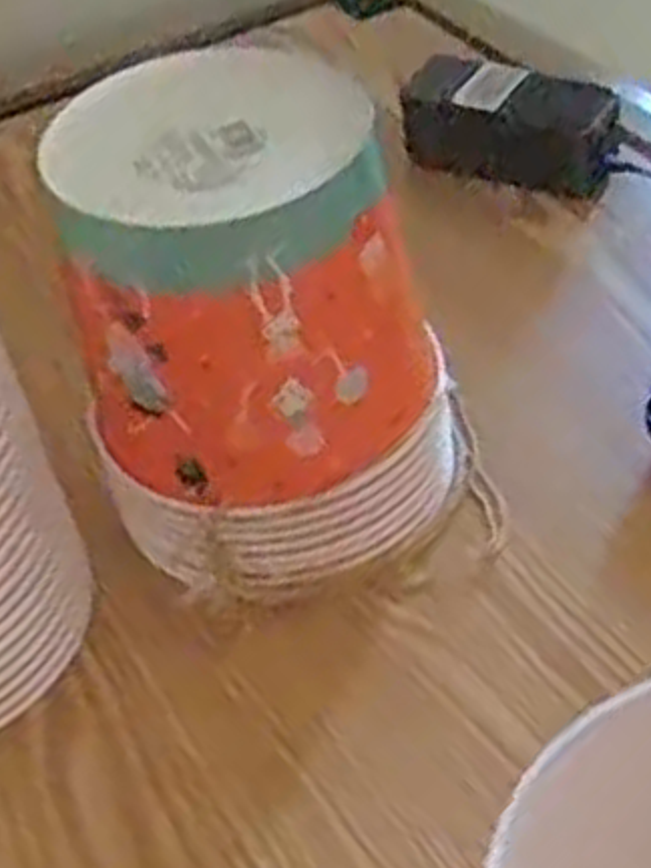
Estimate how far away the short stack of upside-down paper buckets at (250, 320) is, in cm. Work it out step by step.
Opposite edges: (165, 55), (311, 588)
Actual size ≈ 24.0 cm
Size in the image = √((311 - 165)² + (588 - 55)²) = 553 px
Focal length ≈ 1310 px
Distance from the camera = focal length · actual size / size in the image = 1310 · 24.0 / 553 = 56.9 cm
